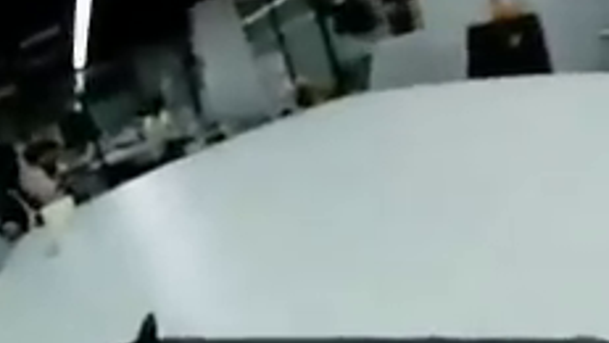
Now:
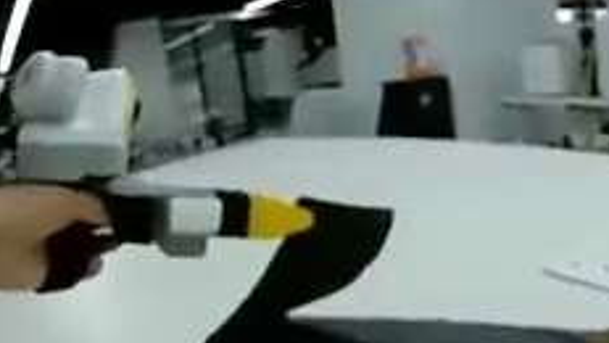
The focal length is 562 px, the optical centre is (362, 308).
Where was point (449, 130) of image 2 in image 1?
[546, 68]
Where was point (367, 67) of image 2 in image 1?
[449, 11]
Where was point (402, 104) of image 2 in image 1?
[491, 47]
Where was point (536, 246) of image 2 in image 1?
out of view
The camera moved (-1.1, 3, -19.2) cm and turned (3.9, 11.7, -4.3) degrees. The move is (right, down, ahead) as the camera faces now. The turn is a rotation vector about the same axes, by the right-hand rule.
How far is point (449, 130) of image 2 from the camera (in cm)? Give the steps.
Match in image 1: (546, 68)
Lens distortion: too large to triangulate
Depth by eye: about 280.7 cm
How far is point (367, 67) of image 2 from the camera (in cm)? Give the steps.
Match in image 1: (449, 11)
Lens distortion: too large to triangulate
Depth by eye: about 316.1 cm
